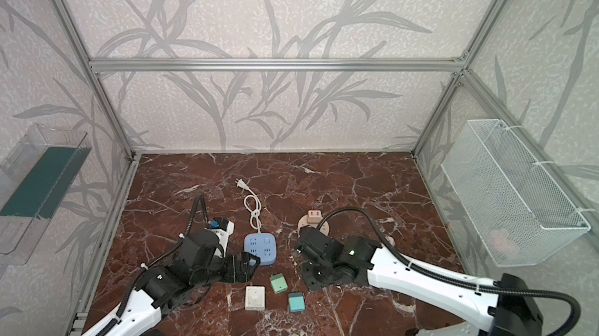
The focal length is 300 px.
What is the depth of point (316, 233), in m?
0.619
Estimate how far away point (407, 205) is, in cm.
108.0
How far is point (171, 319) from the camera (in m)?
0.831
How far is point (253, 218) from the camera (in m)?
1.026
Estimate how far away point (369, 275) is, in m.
0.532
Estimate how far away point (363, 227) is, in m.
1.017
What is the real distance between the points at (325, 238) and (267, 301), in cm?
34.9
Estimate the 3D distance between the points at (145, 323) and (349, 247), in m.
0.383
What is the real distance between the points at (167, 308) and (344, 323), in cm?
51.2
